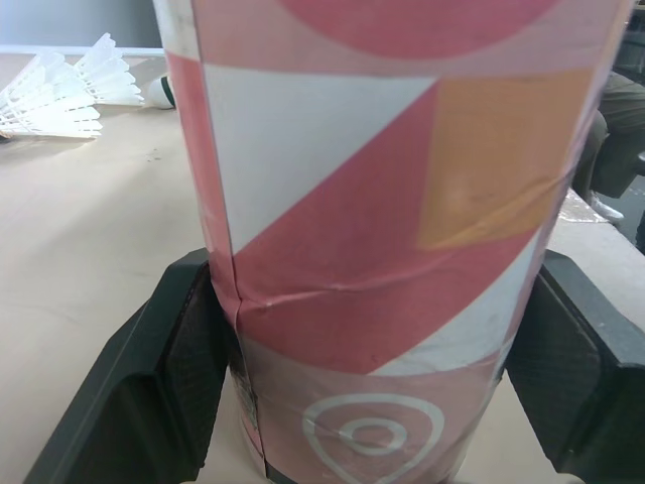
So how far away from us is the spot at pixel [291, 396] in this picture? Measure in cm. 6.7
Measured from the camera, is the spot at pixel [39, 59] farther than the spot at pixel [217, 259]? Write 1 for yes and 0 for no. 1
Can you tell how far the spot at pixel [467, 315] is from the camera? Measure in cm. 5.7
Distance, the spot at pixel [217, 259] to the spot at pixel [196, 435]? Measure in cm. 3.0
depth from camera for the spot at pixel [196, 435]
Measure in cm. 6.6
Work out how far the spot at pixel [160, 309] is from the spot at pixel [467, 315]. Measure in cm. 4.8
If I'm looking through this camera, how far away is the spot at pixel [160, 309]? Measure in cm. 6.4
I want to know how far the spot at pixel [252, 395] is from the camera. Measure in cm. 7.3
